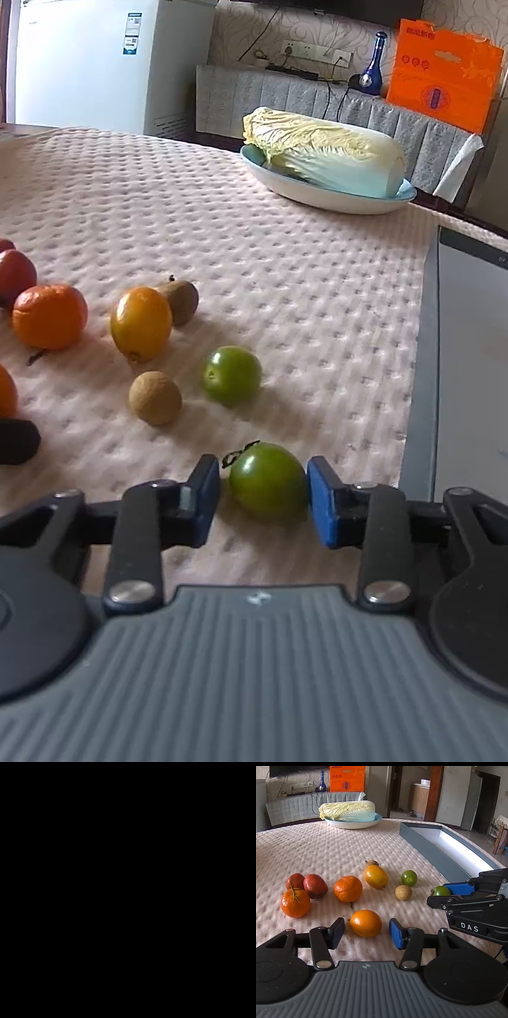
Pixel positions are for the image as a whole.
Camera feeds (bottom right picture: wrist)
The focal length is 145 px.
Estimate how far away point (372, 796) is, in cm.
187.6
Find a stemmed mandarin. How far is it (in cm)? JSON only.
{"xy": [295, 903], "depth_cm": 15.6}
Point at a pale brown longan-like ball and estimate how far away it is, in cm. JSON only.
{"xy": [403, 892], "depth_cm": 19.7}
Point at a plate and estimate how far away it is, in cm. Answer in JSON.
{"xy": [353, 824], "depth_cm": 40.9}
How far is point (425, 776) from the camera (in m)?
2.687
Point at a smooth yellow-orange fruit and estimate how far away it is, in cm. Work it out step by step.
Location: (376, 877)
Edge pixels: (366, 868), (385, 886)
Size in the image = sqrt((385 - 366)^2 + (886 - 868)^2) = 26 px
Actual size ≈ 3.9 cm
Distance from the camera = focal length * actual size / size in the image = 145 * 3.9 / 26 = 21.8 cm
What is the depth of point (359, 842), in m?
0.354
